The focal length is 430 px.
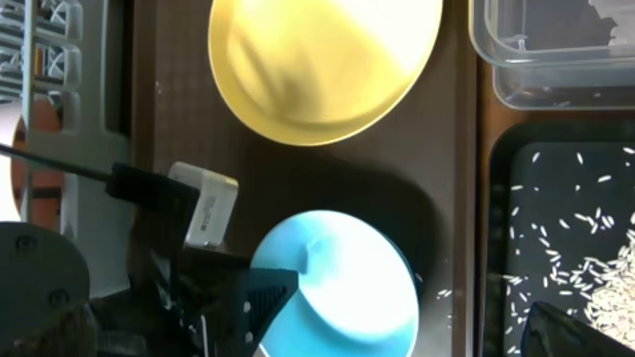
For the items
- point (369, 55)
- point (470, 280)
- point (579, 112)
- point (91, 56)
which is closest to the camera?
point (579, 112)

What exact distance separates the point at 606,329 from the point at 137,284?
27.3 centimetres

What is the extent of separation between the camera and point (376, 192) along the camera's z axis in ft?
1.021

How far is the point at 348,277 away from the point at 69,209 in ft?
0.821

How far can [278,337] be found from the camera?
0.301m

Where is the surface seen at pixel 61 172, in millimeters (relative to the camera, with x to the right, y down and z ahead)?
(-223, -5, 367)

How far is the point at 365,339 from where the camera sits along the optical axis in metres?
0.311

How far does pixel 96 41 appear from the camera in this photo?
0.385m

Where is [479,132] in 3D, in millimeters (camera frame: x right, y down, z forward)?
(104, -29, 281)

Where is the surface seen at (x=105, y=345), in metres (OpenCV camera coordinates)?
(-0.106, 0.084, 0.211)

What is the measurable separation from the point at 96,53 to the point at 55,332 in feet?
1.215

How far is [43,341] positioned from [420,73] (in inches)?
10.69

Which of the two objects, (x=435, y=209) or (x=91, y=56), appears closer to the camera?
(x=435, y=209)

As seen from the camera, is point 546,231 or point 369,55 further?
point 369,55

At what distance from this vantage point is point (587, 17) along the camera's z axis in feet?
0.839

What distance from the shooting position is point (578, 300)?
25.7 centimetres

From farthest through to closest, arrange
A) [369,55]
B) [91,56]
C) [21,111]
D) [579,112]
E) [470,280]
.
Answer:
[91,56]
[21,111]
[369,55]
[470,280]
[579,112]

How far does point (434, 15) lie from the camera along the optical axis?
0.922 ft

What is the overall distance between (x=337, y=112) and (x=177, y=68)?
0.550 feet

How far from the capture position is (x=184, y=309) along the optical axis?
0.234 meters

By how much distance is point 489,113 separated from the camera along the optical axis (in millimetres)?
278

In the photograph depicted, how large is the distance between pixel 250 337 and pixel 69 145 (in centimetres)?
23.6

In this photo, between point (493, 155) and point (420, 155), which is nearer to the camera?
point (493, 155)
